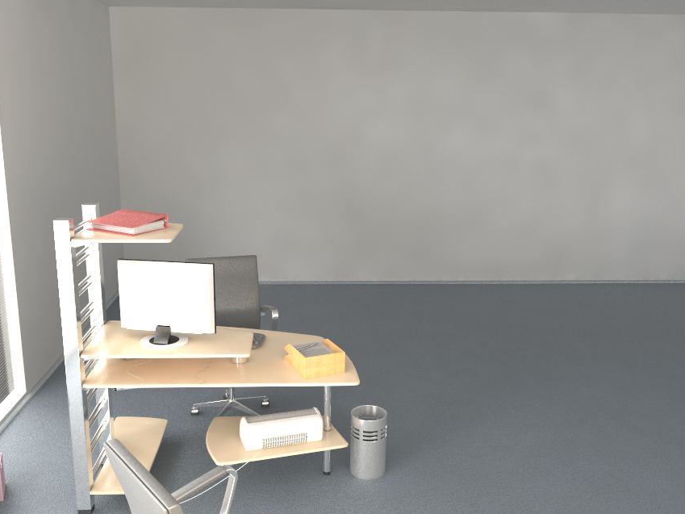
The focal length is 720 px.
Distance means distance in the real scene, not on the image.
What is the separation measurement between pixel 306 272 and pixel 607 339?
3.32 metres

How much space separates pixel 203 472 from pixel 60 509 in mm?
797

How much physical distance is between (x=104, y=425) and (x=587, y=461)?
2883 mm

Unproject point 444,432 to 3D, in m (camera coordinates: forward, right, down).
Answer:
(4.68, 0.66, 1.15)

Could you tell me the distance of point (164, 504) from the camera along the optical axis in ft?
6.52

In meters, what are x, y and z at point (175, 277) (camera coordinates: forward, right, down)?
(3.63, -0.85, 0.10)

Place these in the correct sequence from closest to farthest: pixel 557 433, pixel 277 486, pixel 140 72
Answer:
pixel 277 486
pixel 557 433
pixel 140 72

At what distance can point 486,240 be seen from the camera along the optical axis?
826cm

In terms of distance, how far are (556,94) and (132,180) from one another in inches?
187

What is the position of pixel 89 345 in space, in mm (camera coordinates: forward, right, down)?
(3635, -1299, 455)

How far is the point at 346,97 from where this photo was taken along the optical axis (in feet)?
25.5

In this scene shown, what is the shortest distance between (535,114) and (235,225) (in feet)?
11.6

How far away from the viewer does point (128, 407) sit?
4958mm

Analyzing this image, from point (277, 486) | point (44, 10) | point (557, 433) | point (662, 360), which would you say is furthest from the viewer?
point (662, 360)

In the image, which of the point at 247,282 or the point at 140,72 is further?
the point at 140,72

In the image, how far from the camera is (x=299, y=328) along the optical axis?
6.67 metres

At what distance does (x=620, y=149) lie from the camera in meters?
8.11

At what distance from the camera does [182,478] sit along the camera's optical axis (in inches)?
160

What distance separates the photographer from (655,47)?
7875 mm

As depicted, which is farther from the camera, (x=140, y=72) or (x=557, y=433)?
(x=140, y=72)

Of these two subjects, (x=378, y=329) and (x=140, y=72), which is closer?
(x=378, y=329)

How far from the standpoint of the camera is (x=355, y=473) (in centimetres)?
413

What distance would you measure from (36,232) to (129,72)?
9.49 ft
